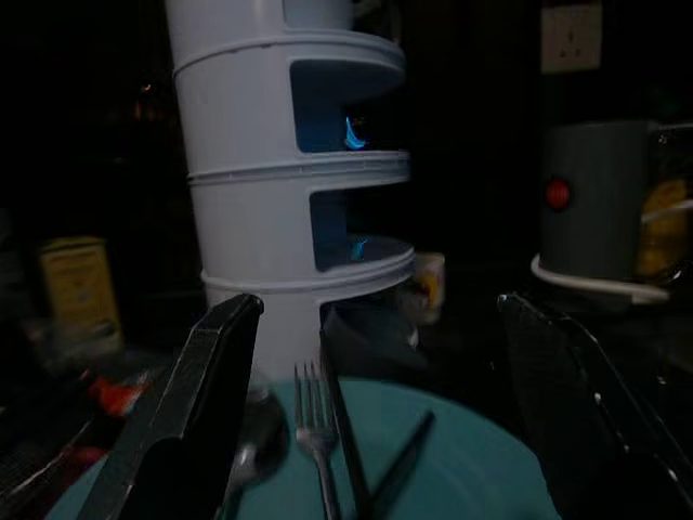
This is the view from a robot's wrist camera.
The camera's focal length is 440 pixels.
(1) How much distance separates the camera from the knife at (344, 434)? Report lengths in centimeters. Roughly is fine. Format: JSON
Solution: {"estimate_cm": 23}
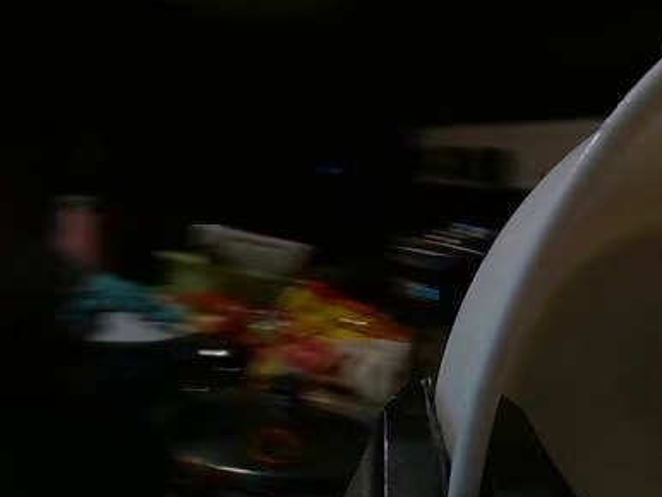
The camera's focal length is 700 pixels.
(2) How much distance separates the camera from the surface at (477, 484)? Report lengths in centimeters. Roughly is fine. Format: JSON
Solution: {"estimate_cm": 7}
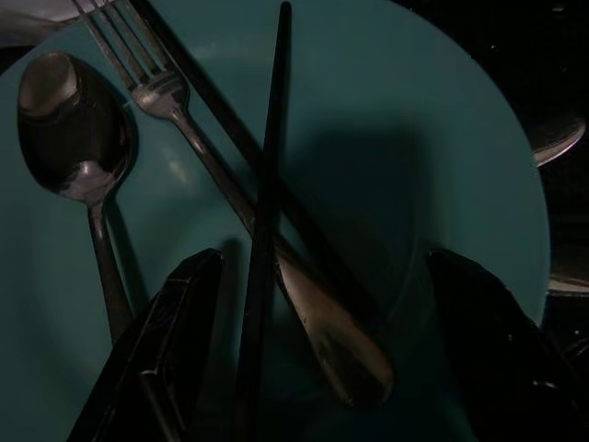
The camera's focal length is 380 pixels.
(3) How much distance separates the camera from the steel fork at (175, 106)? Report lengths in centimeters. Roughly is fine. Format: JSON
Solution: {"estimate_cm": 14}
